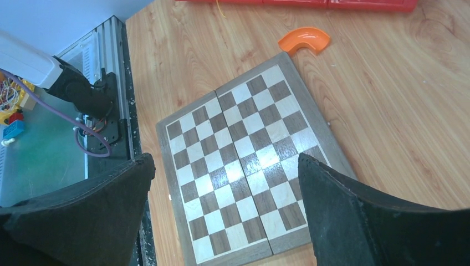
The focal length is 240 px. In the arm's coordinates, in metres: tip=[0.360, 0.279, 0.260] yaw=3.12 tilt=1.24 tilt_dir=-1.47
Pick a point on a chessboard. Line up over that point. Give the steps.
Chessboard: pixel (234, 138)
Going straight down, the gripper lands at: (283, 191)
Error right in the image ≈ -0.077 m
Error up in the image ≈ 0.089 m
Image right, in the arm's axes = (cos(yaw), sin(yaw)) = (cos(3.12), sin(3.12)) = (-1.000, 0.022)
Image up, in the arm's axes = (-sin(yaw), cos(yaw)) = (-0.022, -1.000)
Move = error right × image right + error up × image up = -0.077 × (-1.000, 0.022) + 0.089 × (-0.022, -1.000) = (0.075, -0.091) m
Goal = tip + move = (0.360, 0.279) + (0.075, -0.091) = (0.435, 0.188) m
Distance to move = √(0.075² + (-0.091)²) = 0.118 m
Lined up already (within 0.02 m)? 0.118 ≥ 0.02, so no
